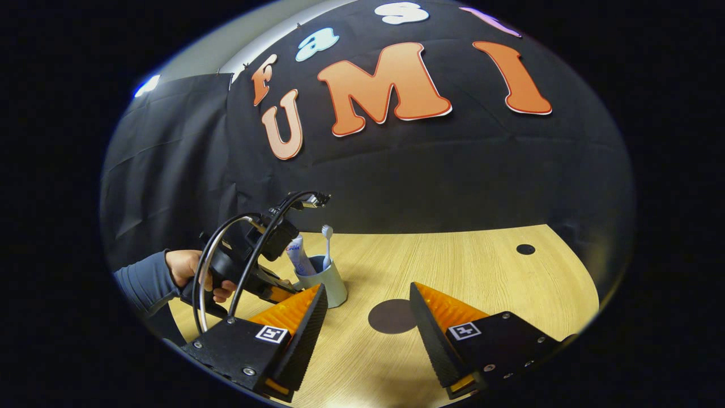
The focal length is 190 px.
- Where along the depth axis is the coaster at <391, 315>, counting from the camera?
- 27.4 centimetres.
- Relative to the camera, is the point at <384, 113> nearer than the cup at <331, 286>? True or false?
- False.
- distance from the cup at <331, 286> to the coaster at <391, 315>?
- 12.9 centimetres.
- What distance separates the point at <384, 113> from the point at <344, 237>?
- 50.7 centimetres.
- Camera distance of the point at <331, 144>?
- 55.5 centimetres.
- Which would the camera see as farther away: the point at <399, 329> or the point at <408, 300>?
- The point at <408, 300>.
- Please identify which of the point at <344, 237> and the point at <335, 166> is nearest the camera.
- The point at <335, 166>.
- How far from the camera would you say the point at <328, 335> is?
- 24.5 centimetres.
